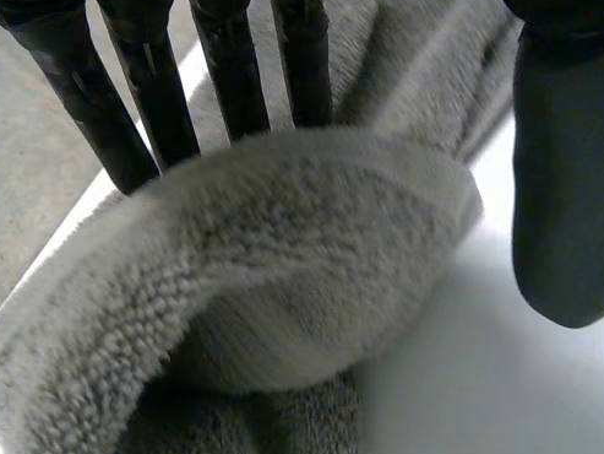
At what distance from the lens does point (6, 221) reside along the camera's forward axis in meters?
0.600

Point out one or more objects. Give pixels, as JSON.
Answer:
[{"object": "towel", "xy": [276, 271]}]

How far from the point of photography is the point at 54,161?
62.7 centimetres

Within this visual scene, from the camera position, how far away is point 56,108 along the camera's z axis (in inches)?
24.50

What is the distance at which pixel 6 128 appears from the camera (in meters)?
0.590

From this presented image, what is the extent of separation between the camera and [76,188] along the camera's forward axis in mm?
645
